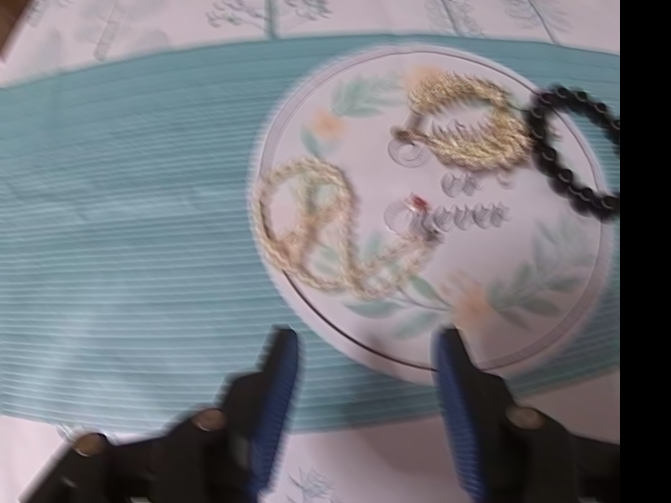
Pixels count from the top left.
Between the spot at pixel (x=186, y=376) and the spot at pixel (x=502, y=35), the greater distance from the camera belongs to the spot at pixel (x=502, y=35).
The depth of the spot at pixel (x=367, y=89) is 23.2 cm.
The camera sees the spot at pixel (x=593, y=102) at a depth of 21.4 cm.
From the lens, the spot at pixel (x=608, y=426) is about 15.8 cm away.
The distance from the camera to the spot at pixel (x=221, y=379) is 17.9 cm.
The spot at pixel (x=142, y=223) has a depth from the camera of 20.7 cm.
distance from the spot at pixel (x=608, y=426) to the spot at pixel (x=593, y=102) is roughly 20.0 cm
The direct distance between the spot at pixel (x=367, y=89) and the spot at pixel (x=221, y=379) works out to 17.6 cm.
